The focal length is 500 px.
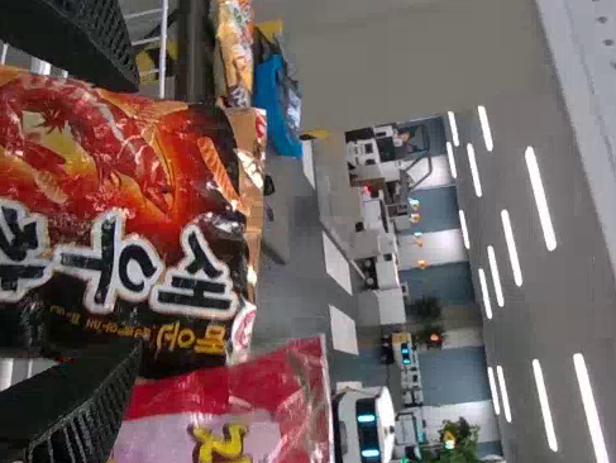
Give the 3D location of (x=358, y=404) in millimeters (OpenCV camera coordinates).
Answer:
(405, 1372, 3984)

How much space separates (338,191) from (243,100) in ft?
16.826

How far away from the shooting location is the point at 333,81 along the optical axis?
204.0cm

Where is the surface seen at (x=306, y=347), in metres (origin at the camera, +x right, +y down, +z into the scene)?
(0.000, 0.054, 0.234)

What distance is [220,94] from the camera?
3.837 feet

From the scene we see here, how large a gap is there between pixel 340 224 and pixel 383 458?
3.123 m

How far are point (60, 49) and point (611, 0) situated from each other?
11.48 inches

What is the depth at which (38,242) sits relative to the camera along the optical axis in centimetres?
20.4

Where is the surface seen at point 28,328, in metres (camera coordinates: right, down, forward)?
(-0.111, 0.039, 0.205)

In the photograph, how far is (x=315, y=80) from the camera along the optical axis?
2.031 meters

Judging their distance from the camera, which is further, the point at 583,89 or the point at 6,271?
the point at 583,89

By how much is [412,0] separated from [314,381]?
1.767m

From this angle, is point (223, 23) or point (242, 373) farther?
point (223, 23)

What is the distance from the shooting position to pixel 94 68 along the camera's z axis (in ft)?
0.455

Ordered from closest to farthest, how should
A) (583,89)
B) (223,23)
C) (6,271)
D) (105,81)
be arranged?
(105,81)
(6,271)
(583,89)
(223,23)

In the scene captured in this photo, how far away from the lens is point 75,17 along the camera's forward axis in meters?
0.116

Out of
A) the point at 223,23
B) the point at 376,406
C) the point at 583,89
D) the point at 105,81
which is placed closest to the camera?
the point at 105,81

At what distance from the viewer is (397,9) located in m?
1.734

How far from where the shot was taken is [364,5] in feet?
5.736

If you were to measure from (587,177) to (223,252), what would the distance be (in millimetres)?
187

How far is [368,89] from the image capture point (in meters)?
2.080

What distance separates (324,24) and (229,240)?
1.758 m

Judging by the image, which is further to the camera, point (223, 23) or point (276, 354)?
point (223, 23)
